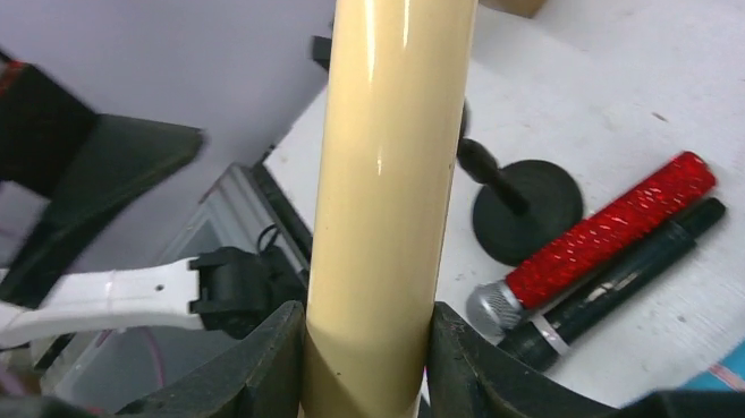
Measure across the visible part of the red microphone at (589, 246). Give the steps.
Real size ≈ 3.8 cm
Endpoints: (576, 225), (601, 263)
Size in pixels = √((601 - 576)² + (263 - 225)²) = 45 px
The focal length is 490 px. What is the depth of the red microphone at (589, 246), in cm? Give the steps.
Depth = focal length × real size / size in pixels = 490 × 3.8 / 45 = 41.4 cm
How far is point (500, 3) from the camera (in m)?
0.56
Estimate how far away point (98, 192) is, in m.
0.22
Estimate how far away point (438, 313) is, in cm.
12.9
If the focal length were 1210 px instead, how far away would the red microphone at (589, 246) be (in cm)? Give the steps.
Depth = focal length × real size / size in pixels = 1210 × 3.8 / 45 = 102.2 cm
